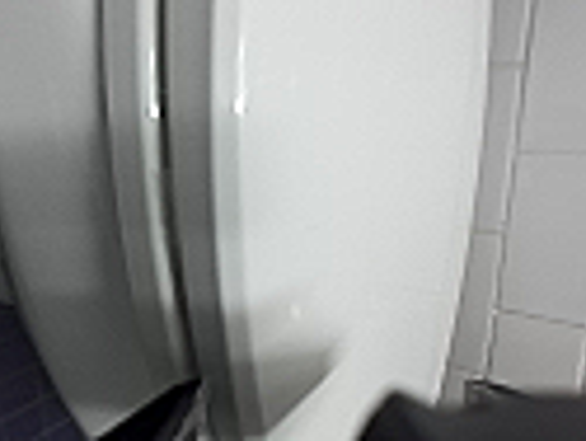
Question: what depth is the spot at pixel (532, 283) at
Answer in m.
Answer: Roughly 0.443 metres.

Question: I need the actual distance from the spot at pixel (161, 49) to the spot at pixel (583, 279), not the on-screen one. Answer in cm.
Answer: Roughly 45.2 centimetres.

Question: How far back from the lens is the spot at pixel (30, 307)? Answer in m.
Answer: Roughly 0.139 metres.

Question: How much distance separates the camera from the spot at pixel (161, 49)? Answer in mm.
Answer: Roughly 102 millimetres.

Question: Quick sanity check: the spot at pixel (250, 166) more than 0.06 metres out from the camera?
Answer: Yes.

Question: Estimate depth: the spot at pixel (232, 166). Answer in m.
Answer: Roughly 0.101 metres.

